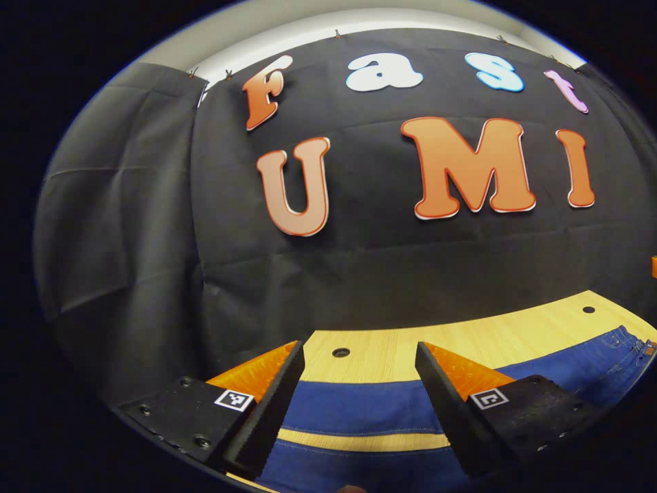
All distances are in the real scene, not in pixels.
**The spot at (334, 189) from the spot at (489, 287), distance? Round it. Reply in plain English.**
Looks like 60 centimetres.

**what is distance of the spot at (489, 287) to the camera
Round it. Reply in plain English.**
54 centimetres, roughly.

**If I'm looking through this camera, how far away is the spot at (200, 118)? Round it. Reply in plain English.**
Depth: 75 centimetres.

